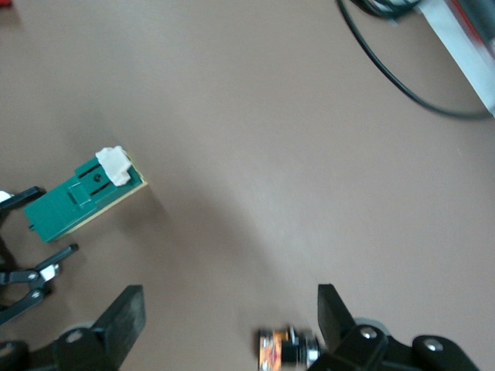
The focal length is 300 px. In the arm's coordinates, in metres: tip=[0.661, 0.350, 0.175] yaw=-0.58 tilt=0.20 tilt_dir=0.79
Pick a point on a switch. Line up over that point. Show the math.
Switch: at (81, 197)
Going straight down, the gripper lands at: (232, 250)
Offset right in the picture ≈ -0.159 m
Offset up in the picture ≈ 0.062 m
Picture right, in the arm's axes = (cos(yaw), sin(yaw)) = (cos(-0.58), sin(-0.58)) = (0.836, -0.548)
Picture up, in the arm's axes = (-sin(yaw), cos(yaw)) = (0.548, 0.836)
Move = offset right × picture right + offset up × picture up = -0.159 × (0.836, -0.548) + 0.062 × (0.548, 0.836) = (-0.099, 0.139) m
New position = tip + move = (0.661, 0.350) + (-0.099, 0.139) = (0.562, 0.489) m
Distance to move = √((-0.099)² + 0.139²) = 0.171 m
Lined up before the move (within 0.02 m)? 0.171 ≥ 0.02, so no
